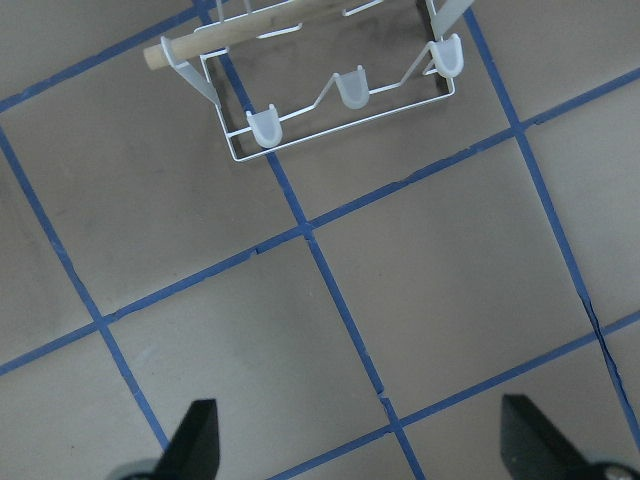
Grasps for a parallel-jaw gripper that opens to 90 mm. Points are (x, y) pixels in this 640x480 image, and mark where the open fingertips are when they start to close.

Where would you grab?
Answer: [[243, 140], [296, 122]]

